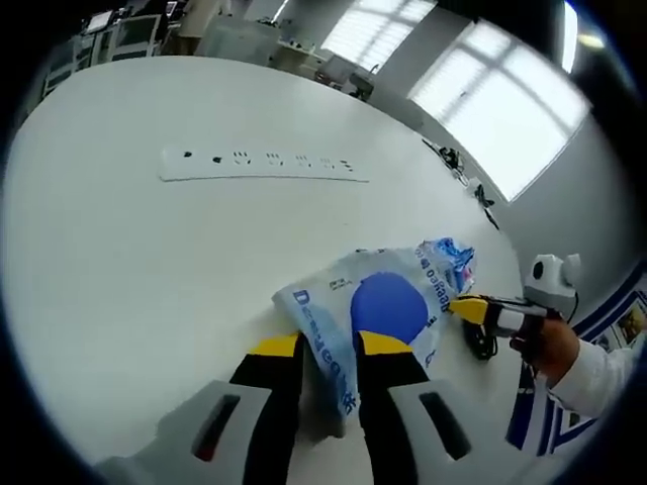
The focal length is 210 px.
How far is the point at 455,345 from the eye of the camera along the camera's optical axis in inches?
8.59

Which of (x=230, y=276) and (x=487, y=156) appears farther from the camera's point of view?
(x=487, y=156)

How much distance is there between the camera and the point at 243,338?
0.117 m

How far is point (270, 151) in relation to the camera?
0.245m

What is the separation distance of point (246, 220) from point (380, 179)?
0.268 metres

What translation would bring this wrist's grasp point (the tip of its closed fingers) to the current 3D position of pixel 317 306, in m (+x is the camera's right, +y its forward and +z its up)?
(-0.005, 0.007, 0.008)

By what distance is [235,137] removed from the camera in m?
0.225

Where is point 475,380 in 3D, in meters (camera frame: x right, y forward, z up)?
(0.207, 0.199, -0.200)

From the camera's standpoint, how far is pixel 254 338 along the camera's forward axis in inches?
4.78

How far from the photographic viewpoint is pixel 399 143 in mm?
655

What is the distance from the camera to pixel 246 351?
11.4 cm

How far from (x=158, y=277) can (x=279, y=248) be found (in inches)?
3.96

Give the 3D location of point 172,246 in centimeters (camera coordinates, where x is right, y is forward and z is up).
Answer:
(-11.4, 12.3, -0.4)

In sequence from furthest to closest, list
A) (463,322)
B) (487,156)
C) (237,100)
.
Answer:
(487,156) > (237,100) > (463,322)

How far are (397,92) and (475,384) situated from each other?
2962 millimetres

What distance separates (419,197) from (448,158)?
114.0 centimetres

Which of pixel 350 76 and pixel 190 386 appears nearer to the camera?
pixel 190 386

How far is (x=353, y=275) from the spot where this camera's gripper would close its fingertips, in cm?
5.4

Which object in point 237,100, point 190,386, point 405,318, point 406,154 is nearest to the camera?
point 190,386

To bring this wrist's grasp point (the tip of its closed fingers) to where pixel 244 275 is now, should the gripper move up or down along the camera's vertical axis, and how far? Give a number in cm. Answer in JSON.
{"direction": "up", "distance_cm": 2.5}

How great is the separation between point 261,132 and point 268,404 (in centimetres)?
30.1

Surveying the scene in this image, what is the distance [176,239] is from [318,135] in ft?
0.976

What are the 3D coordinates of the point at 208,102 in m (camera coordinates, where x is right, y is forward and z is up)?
(-0.193, 0.245, 0.219)

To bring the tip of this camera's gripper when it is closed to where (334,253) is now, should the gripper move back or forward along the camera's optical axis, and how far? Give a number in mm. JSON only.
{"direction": "forward", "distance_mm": 78}

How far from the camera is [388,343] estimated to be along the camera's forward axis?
0.319 feet

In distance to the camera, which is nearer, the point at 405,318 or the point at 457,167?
the point at 405,318

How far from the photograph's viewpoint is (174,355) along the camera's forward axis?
87 mm
